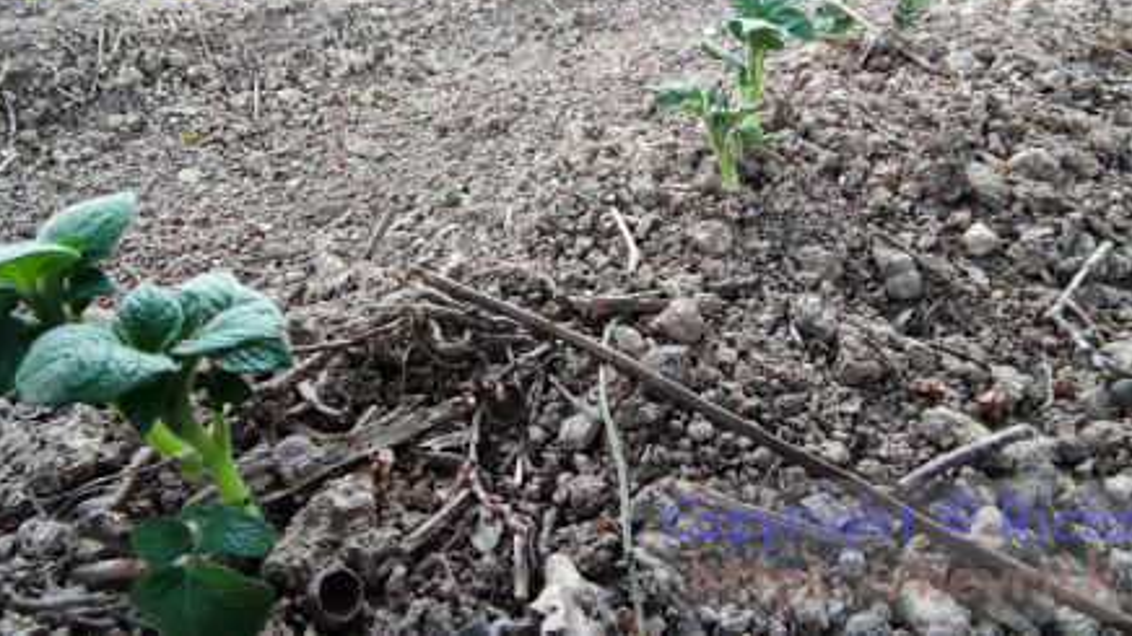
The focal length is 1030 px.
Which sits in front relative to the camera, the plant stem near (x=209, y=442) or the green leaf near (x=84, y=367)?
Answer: the green leaf
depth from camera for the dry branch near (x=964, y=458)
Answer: approximately 15.7 in
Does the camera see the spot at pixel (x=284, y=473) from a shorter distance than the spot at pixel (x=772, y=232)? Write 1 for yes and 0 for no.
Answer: 1
